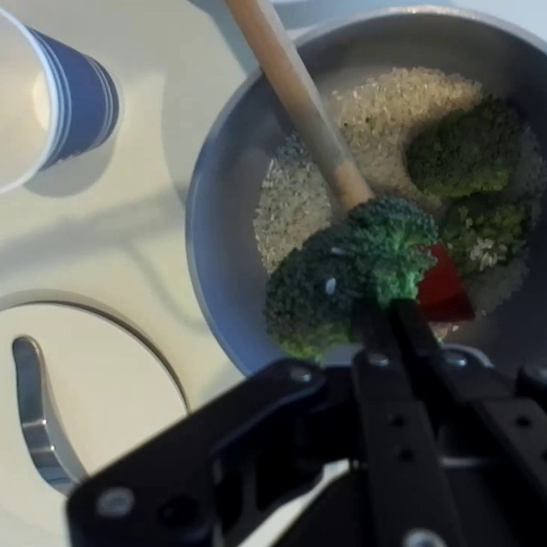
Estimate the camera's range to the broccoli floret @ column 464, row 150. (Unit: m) about 0.310m
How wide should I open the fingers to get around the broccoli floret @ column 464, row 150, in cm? about 6.5cm
